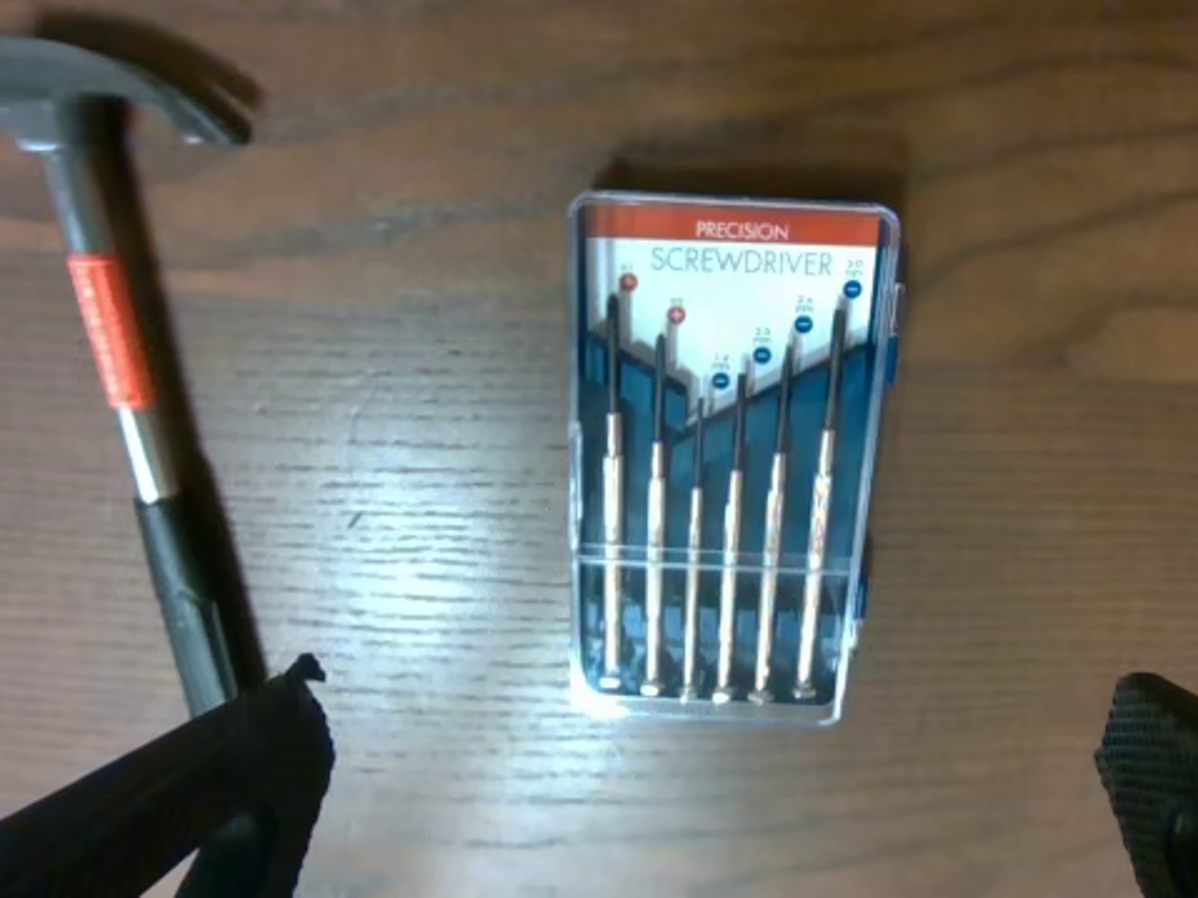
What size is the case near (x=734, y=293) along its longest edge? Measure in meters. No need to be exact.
0.13
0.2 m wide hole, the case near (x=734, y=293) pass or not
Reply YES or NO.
YES
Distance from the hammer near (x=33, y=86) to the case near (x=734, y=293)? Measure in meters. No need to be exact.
0.15
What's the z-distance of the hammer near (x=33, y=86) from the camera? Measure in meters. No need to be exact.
0.16
